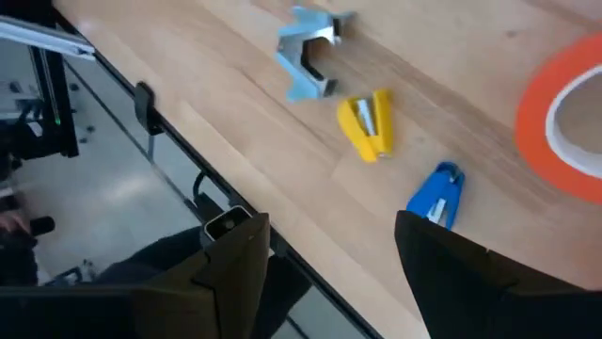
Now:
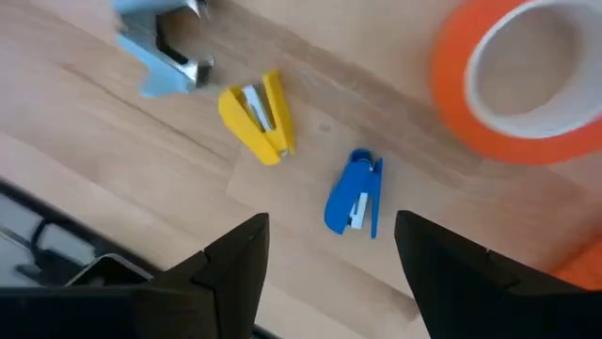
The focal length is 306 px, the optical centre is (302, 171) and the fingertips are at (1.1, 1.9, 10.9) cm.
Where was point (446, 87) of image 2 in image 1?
[526, 122]
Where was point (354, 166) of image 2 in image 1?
[437, 175]
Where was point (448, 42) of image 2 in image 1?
[534, 86]
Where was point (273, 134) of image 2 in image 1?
[375, 138]
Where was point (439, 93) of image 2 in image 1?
[522, 126]
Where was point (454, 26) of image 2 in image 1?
[542, 74]
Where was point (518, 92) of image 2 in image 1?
out of view
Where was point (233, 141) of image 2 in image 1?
[344, 140]
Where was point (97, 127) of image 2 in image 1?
[250, 114]
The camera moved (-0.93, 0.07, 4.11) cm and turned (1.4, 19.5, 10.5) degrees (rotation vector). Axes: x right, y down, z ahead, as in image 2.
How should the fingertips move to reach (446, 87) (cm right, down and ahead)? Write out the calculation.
Match in image 1: (526, 122)
Lens distortion: small
Corrected for the turn = (526, 122) rotated by (-1.4, -19.5, -10.5) degrees = (384, 111)
Shift in x = 384 - 446 = -62 px
Pixels from centre = 384 - 302 = 82 px
Depth = (focal length * move right - pixels from centre * move ahead) / shift = (306 * (-0.93) - 82 * 4.11) / (-62) = (-284.58 - 337.02) / (-62) = -621.6 / (-62) = 10.0 cm
Right of the camera = (x - centre x) * depth / focal length = (446 - 302) * 10.0 / 306 = 4.7 cm
Down from the camera = (y - centre y) * depth / focal length = (87 - 171) * 10.0 / 306 = -2.7 cm
Offset = (right, down, depth) - fingertips = (4.7, -2.7, 10.0) - (1.1, 1.9, 10.9) = (3.6, -4.6, -0.9) cm
Is that point where the fingertips would close? no
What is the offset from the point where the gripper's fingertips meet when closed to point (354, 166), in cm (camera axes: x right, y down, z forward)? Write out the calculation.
Match in image 1: (437, 175)
Lens distortion: small
Corrected for the turn = (437, 175) rotated by (-1.4, -19.5, -10.5) degrees = (325, 168)
Shift in x = 325 - 354 = -29 px
Pixels from centre = 325 - 302 = 23 px
Depth = (focal length * move right - pixels from centre * move ahead) / shift = (306 * (-0.93) - 23 * 4.11) / (-29) = (-284.58 - 94.53) / (-29) = -379.11 / (-29) = 13.1 cm
Right of the camera = (x - centre x) * depth / focal length = (354 - 302) * 13.1 / 306 = 2.2 cm
Down from the camera = (y - centre y) * depth / focal length = (166 - 171) * 13.1 / 306 = -0.2 cm
Offset = (right, down, depth) - fingertips = (2.2, -0.2, 13.1) - (1.1, 1.9, 10.9) = (1.1, -2.1, 2.2) cm
Is that point where the fingertips would close? no
